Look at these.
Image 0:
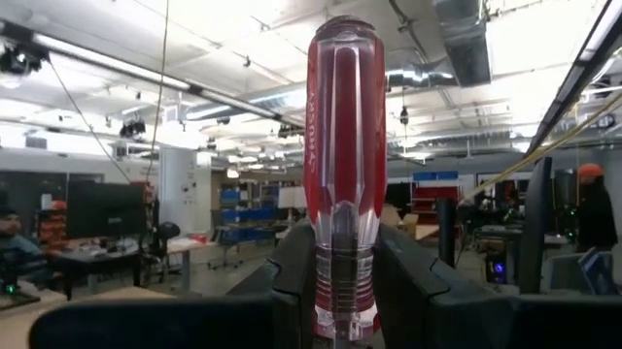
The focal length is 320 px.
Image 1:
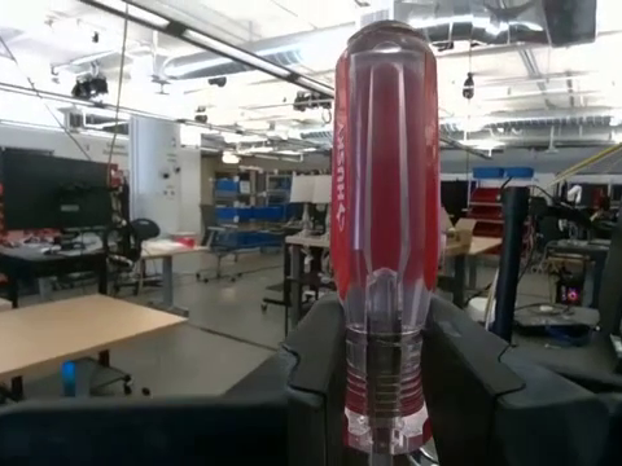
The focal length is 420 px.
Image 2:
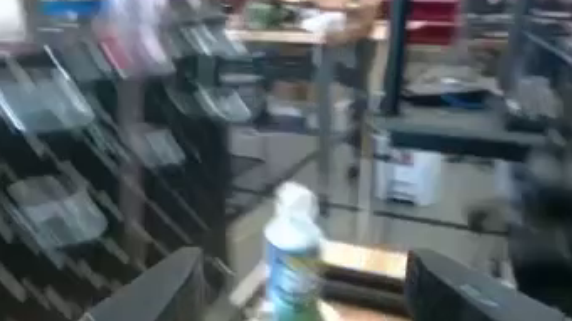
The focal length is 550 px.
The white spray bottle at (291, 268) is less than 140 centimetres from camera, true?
yes
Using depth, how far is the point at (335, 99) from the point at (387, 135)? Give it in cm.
That's roughly 214 centimetres.
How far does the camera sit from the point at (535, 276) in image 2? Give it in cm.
Around 52 centimetres.
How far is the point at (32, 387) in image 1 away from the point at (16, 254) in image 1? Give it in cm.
Straight line: 90 centimetres.
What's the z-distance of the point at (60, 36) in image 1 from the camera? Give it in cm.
That's 440 centimetres.
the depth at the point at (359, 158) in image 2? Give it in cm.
That's 377 centimetres.
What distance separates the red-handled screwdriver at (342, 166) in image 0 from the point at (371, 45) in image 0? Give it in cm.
Somewhere around 4 centimetres.
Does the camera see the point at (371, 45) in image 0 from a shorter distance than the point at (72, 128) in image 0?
yes
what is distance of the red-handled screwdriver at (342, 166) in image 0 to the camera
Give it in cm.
It's about 9 centimetres away.
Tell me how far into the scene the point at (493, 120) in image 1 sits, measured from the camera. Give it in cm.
512 centimetres or so.
